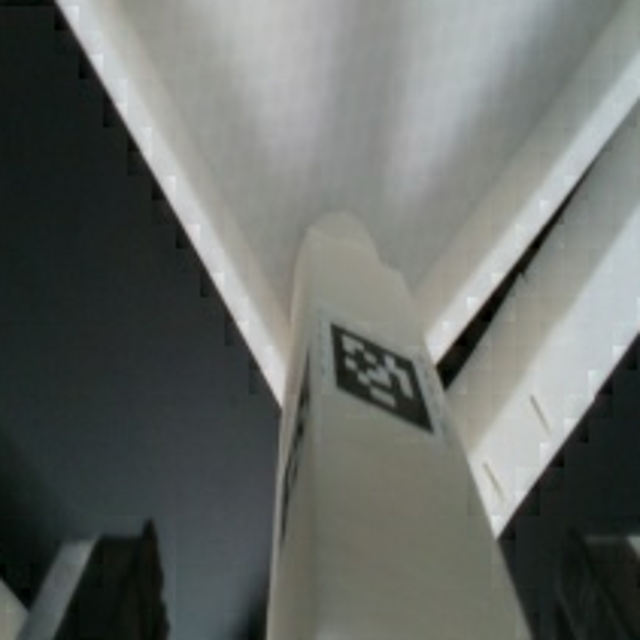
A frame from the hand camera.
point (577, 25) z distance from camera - 16.6 cm
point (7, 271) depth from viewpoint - 17.9 cm
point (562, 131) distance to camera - 15.7 cm
